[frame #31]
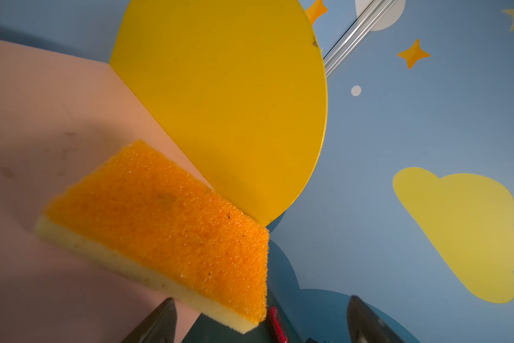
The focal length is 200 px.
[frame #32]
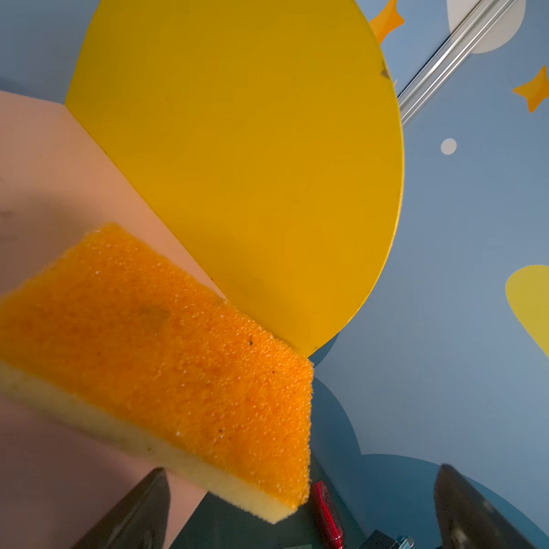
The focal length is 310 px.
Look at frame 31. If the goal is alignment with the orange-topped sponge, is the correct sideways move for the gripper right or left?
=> Left
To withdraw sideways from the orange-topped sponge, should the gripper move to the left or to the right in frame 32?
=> Right
